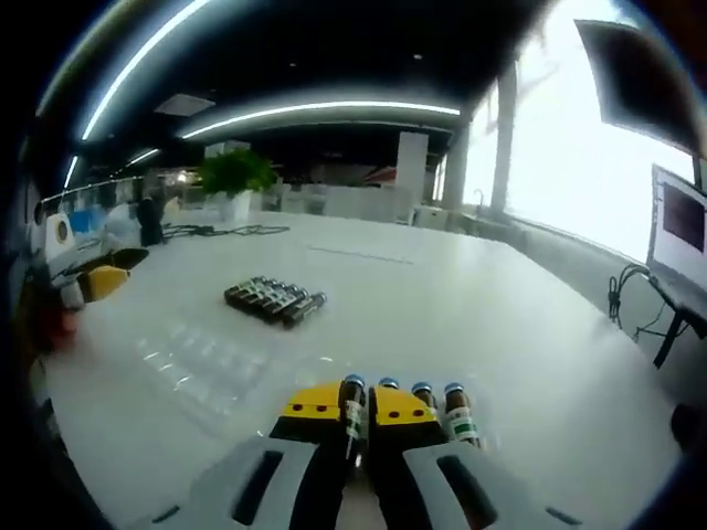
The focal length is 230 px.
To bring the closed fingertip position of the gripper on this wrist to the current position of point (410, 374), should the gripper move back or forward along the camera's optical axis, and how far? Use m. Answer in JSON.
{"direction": "forward", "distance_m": 0.055}

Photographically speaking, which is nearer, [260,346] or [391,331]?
[260,346]

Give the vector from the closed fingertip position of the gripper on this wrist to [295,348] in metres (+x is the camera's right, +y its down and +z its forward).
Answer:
(-0.076, 0.014, 0.074)

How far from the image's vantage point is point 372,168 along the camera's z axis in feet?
16.30

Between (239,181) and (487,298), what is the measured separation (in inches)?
36.35

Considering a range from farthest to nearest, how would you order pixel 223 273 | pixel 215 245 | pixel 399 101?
pixel 399 101, pixel 215 245, pixel 223 273

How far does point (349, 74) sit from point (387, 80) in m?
0.62

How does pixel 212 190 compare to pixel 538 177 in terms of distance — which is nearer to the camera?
pixel 212 190

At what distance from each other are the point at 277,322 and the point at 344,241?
0.41 meters

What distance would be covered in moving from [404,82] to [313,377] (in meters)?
4.23

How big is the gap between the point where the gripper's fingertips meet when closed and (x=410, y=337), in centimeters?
11.5

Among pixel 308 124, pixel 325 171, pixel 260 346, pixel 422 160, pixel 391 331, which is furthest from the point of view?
pixel 325 171

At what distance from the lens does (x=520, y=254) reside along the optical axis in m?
0.75

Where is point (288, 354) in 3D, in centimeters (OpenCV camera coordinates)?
(-6.8, 7.2, 19.1)

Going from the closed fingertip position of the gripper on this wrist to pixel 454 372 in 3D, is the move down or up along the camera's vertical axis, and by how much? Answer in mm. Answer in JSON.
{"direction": "down", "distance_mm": 33}

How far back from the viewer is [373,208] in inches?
59.69

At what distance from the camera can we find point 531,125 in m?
1.26

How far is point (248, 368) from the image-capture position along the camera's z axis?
0.17 meters

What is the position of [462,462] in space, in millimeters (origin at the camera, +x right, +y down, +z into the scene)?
(28, 55, 47)

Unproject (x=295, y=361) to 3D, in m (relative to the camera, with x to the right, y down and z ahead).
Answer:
(-0.060, 0.076, 0.184)

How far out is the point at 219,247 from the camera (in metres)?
0.47

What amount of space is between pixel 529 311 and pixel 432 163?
18.044 feet

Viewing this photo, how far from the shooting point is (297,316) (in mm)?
239

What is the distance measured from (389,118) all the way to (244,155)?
4.15 meters

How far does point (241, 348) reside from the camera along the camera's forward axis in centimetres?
18.7

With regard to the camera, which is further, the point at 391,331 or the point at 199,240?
the point at 199,240

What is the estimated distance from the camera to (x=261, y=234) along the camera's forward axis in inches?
24.57
